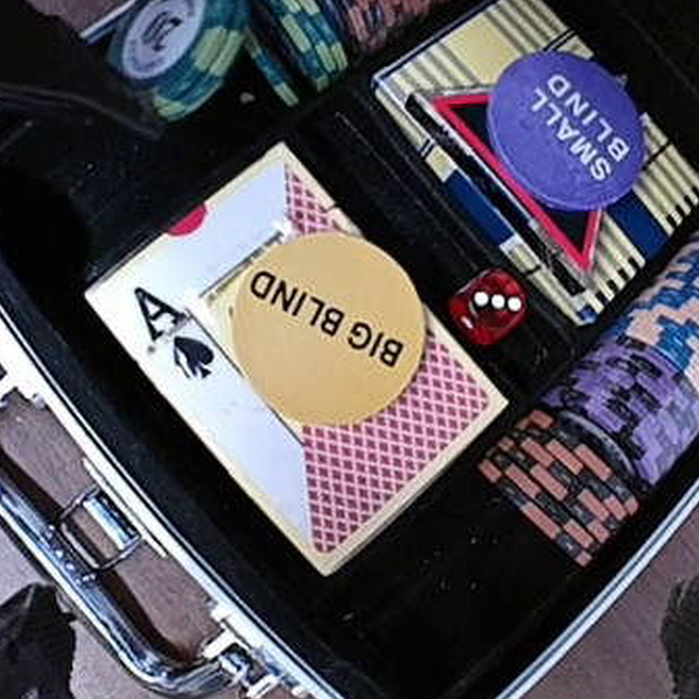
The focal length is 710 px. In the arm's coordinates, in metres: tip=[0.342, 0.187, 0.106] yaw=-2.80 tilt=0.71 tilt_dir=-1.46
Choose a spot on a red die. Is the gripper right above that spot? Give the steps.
Red die: at (486, 308)
Going straight down, the gripper lands at: (319, 562)
Error right in the image ≈ 0.046 m
Error up in the image ≈ 0.064 m
Image right, in the arm's axes = (cos(yaw), sin(yaw)) = (cos(-2.80), sin(-2.80)) = (-0.942, -0.335)
Image up, in the arm's axes = (-sin(yaw), cos(yaw)) = (0.335, -0.942)
Move = error right · image right + error up · image up = 0.046 · (-0.942, -0.335) + 0.064 · (0.335, -0.942) = (-0.022, -0.076) m
Target = tip + move = (0.342, 0.187) + (-0.022, -0.076) = (0.320, 0.111) m
Length of the move = √((-0.022)² + (-0.076)²) = 0.079 m
Lined up (within 0.02 m)? 0.079 ≥ 0.02, so no
